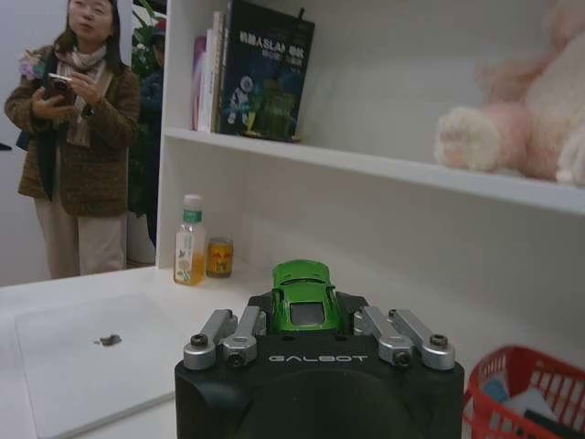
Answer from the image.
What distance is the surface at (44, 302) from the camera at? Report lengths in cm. It's 67.5 centimetres away.
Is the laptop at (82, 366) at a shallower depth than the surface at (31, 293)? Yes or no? Yes.
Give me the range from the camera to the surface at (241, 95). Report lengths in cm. Maybe 73.7 centimetres.
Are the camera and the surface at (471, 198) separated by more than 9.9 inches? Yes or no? Yes.
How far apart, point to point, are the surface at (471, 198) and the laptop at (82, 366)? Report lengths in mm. About 619 millimetres, straight-line.
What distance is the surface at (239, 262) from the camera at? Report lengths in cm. I'd estimate 100.2 centimetres.
